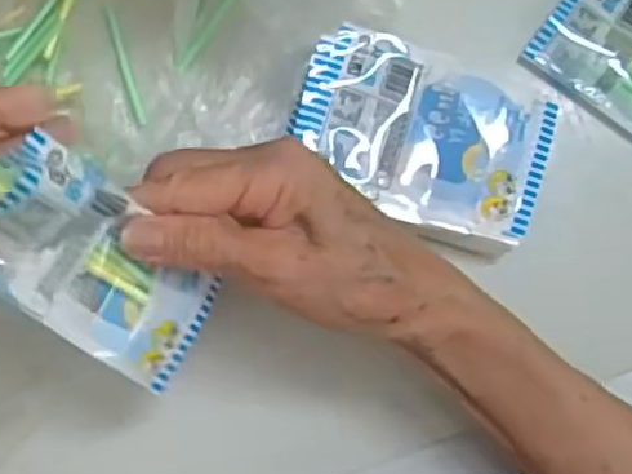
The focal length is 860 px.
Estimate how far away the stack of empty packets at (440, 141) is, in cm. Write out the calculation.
Endpoints: (300, 90), (541, 190)
Physical size ≈ 11.7 cm
Apparent size = √((541 − 300)² + (190 − 90)²) = 261 px
Distance from the camera = focal length × physical size ÷ apparent size = 860 × 11.7 ÷ 261 = 38.6 cm
